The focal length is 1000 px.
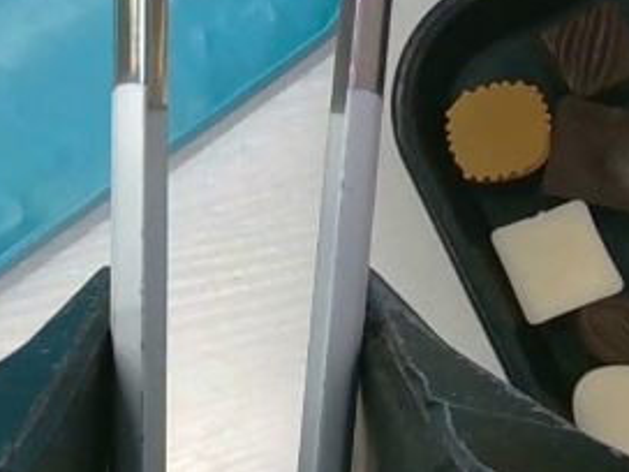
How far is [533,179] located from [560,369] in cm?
5.3

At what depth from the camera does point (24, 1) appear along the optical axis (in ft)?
1.009

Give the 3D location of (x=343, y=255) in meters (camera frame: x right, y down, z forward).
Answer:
(0.003, 0.002, 0.115)

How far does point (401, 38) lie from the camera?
0.299 metres

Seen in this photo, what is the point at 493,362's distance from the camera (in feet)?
0.961

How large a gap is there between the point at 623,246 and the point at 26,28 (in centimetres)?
19.1

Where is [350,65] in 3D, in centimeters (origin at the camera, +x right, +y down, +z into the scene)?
(0.4, -2.0, 11.4)

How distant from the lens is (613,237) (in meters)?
0.290

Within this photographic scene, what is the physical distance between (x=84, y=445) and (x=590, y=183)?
0.680 feet

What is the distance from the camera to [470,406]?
0.094m

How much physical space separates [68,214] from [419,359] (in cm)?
21.4

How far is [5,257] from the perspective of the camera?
302 mm

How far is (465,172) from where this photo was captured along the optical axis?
0.913 ft

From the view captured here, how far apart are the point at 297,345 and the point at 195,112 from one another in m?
0.076

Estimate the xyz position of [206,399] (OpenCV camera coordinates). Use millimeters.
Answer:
(-33, 48, 301)

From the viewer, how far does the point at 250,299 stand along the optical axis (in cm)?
30.1

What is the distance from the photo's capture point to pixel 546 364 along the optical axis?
0.280m
